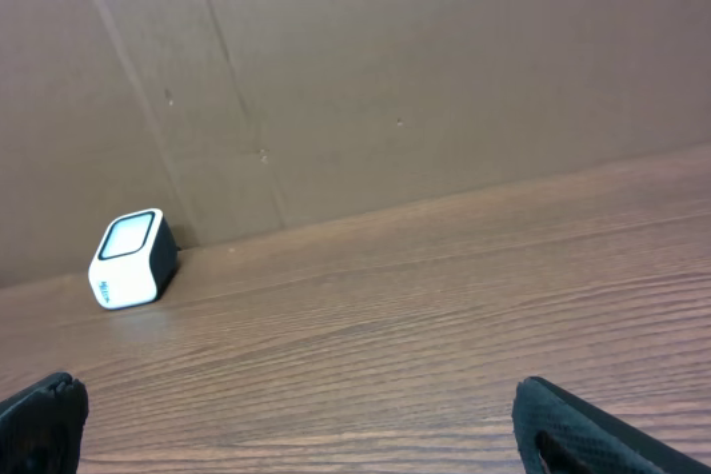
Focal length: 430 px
Query: What would you say the width of the white barcode scanner at (132, 266) is? Use centimetres.
Result: ~11.9cm
